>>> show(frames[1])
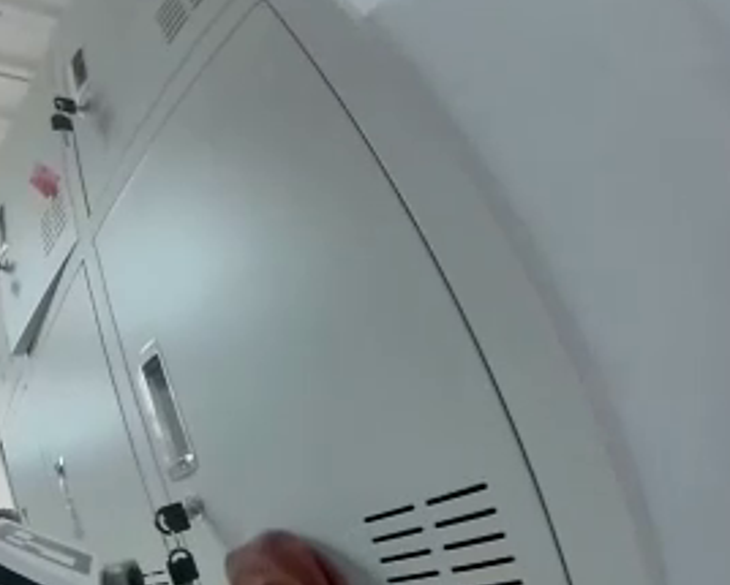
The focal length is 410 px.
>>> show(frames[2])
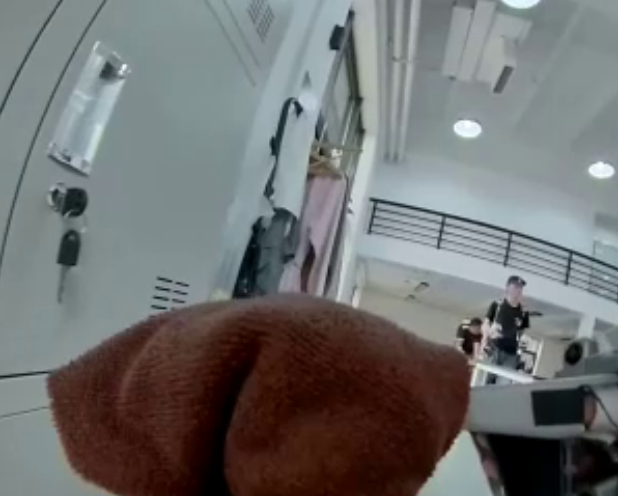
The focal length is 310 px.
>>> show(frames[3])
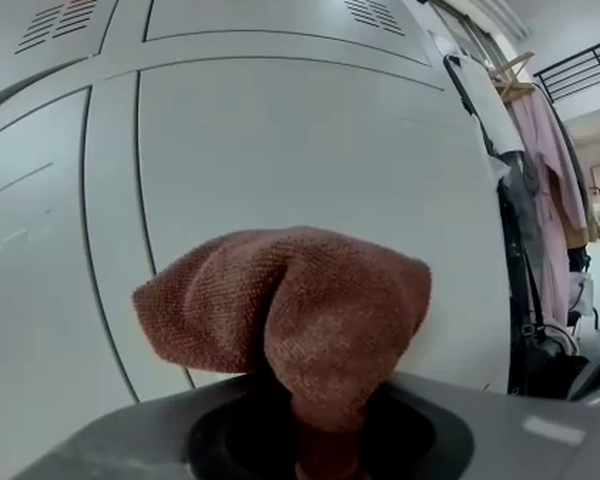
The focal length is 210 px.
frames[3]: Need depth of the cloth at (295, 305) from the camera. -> 5.9 cm
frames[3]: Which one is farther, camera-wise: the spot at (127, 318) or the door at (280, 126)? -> The door at (280, 126)
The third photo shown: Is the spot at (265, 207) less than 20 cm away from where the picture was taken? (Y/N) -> Y
